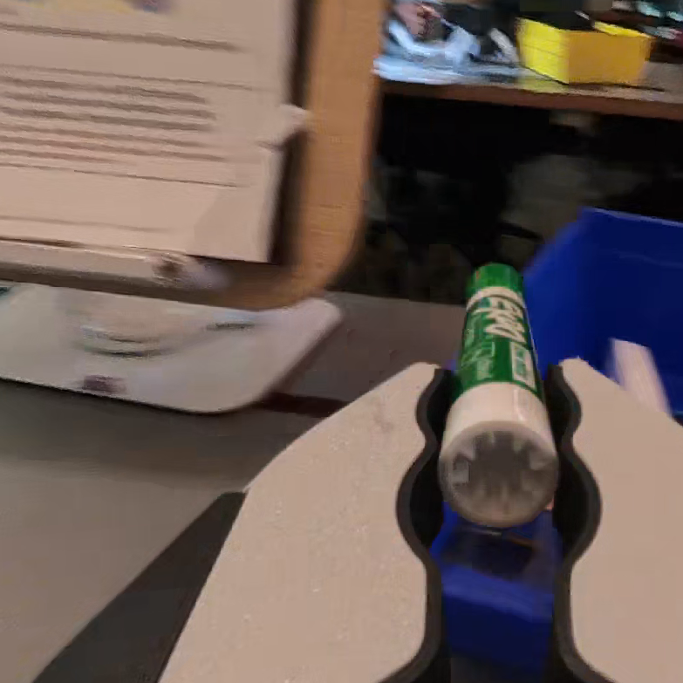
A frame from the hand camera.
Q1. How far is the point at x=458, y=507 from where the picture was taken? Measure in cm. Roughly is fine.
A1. 10 centimetres.

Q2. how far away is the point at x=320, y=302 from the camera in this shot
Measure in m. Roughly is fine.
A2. 0.56 metres.

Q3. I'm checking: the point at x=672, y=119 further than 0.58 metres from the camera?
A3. Yes.

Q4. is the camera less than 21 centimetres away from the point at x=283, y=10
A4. No.

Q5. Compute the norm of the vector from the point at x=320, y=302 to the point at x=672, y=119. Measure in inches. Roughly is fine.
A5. 46 inches.

